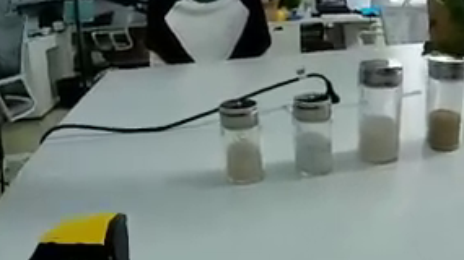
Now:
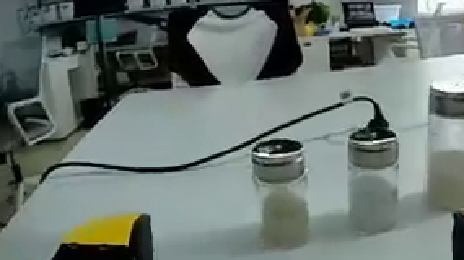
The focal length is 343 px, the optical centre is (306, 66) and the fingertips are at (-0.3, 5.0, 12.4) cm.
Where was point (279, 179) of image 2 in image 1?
[239, 126]
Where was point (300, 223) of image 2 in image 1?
[255, 163]
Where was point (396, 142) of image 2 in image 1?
[330, 104]
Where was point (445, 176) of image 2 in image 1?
[373, 136]
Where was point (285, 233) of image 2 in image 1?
[243, 169]
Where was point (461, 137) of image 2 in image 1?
[386, 105]
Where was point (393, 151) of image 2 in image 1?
[326, 110]
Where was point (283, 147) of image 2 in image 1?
[243, 104]
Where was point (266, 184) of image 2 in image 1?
[229, 131]
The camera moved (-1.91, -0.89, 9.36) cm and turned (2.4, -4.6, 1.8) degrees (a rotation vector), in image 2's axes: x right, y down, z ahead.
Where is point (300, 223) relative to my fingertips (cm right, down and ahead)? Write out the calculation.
Match in image 1: (255, 163)
Lens distortion: too large to triangulate
Depth ≈ 27.0 cm
Right of the camera ≈ -0.5 cm
Down from the camera ≈ 13.4 cm
Offset = (right, down, depth) - fingertips = (-0.5, 13.4, 27.0) - (-0.3, 5.0, 12.4) = (-0.2, 8.4, 14.6) cm
Would closing now pinch that exact spot? no
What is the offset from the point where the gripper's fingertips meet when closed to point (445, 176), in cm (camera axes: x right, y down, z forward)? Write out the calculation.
Match in image 1: (373, 136)
Lens distortion: too large to triangulate
Depth ≈ 29.6 cm
Right of the camera ≈ 13.3 cm
Down from the camera ≈ 10.5 cm
Offset = (right, down, depth) - fingertips = (13.3, 10.5, 29.6) - (-0.3, 5.0, 12.4) = (13.6, 5.5, 17.2) cm
Would closing now pinch that exact spot? no
